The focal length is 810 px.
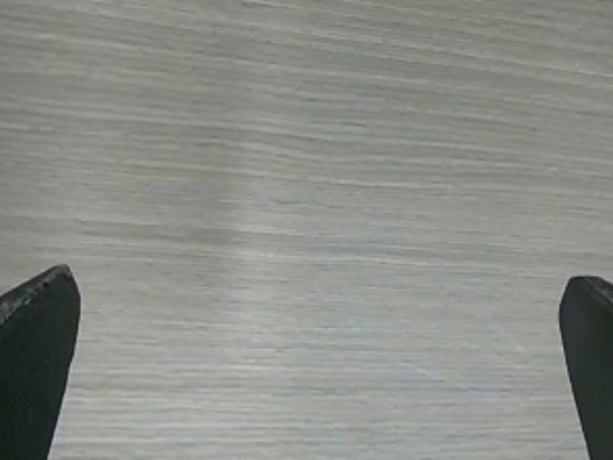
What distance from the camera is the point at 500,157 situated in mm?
403

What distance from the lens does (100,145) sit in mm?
353

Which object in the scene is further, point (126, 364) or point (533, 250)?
point (533, 250)

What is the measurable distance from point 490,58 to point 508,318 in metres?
0.131

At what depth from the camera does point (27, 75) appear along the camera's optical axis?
1.130 feet

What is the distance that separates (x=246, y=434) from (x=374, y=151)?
0.143 meters

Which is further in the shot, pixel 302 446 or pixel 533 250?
pixel 533 250

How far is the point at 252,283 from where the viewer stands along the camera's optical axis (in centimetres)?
37.1

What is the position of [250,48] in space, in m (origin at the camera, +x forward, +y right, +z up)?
(0.369, -0.025, 0.083)

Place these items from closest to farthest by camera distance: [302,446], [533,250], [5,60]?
[5,60] → [302,446] → [533,250]

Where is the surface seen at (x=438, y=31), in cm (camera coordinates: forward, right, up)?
(39.3, 6.5, 9.8)

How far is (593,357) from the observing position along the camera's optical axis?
5.19 inches

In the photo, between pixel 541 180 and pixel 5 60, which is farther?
pixel 541 180

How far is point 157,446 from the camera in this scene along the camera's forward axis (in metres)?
0.362

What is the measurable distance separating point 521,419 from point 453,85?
17.1cm

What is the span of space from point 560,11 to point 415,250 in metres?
0.148

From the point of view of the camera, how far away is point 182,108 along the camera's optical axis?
36.2 cm

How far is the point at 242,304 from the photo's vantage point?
0.370 m

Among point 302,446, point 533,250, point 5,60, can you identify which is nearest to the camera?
point 5,60

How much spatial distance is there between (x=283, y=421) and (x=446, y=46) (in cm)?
19.6

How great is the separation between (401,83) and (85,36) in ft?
0.482

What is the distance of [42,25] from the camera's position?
1.134 ft

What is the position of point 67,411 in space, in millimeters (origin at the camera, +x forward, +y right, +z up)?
(351, -101, -76)
